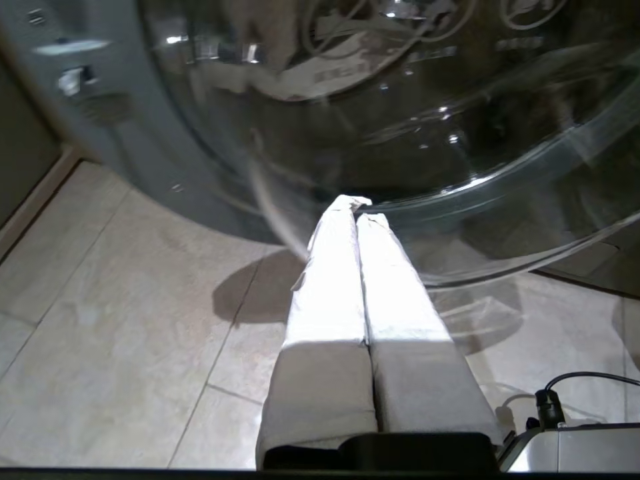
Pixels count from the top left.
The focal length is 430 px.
**Question:** Which has the lower depth value, the surface at (74, 177) or the surface at (558, 296)?
**Answer:** the surface at (558, 296)

**Question:** Work out how far the surface at (543, 382) is from the camera's viewpoint.
**Answer:** 75.5 centimeters

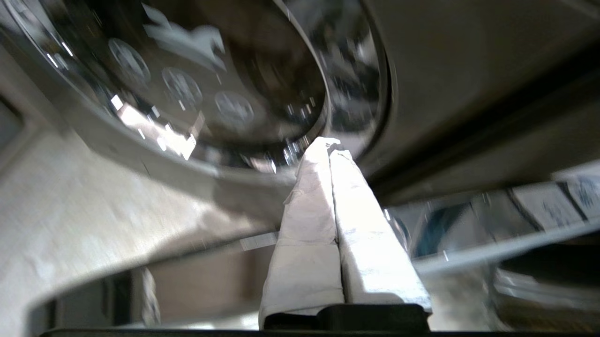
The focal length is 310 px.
**Question:** Which has the lower depth value, the surface at (435, 178) or the surface at (503, 37)?
**Answer:** the surface at (503, 37)

**Question:** Work out how far the surface at (413, 141) is from the camera's viewpoint.
**Answer:** 43.9 centimeters

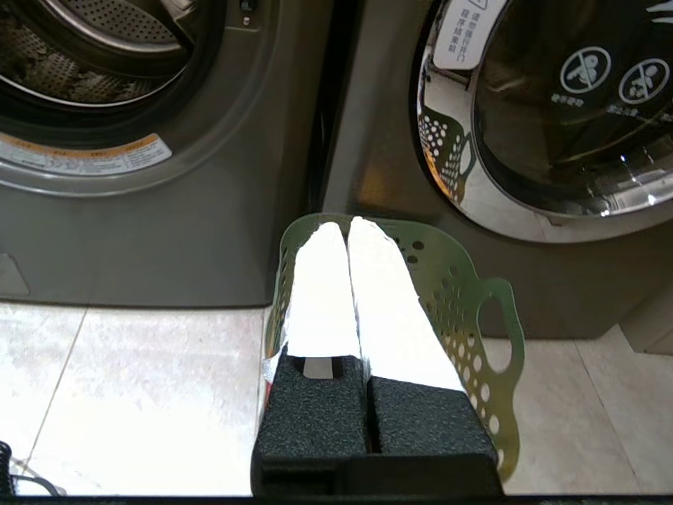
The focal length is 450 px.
**Question:** Work out how far the surface at (642, 79) is from the camera's viewpoint.
**Answer:** 56.6 centimeters

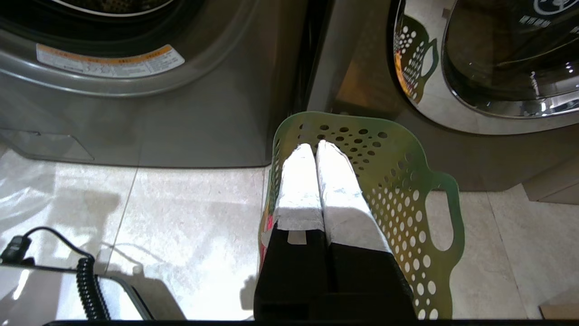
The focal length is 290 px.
**Question:** Work out how far the surface at (246, 218) is from the camera's viewpoint.
**Answer:** 75.5 centimeters

